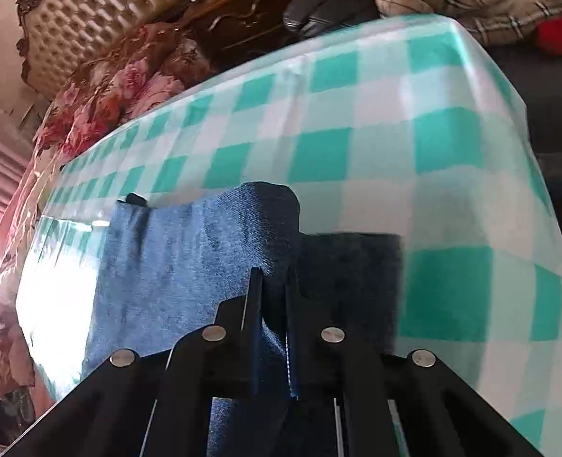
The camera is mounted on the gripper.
Prompt: How far away from the viewer does the point at (392, 234) sit?
Response: 185 millimetres

Prompt: How much larger is the depth of the point at (32, 138) than that of the point at (370, 39)?
Response: 1778 millimetres

Prompt: In this image, is the point at (358, 376) over 80 millimetres away from the camera? True or false?
Response: false

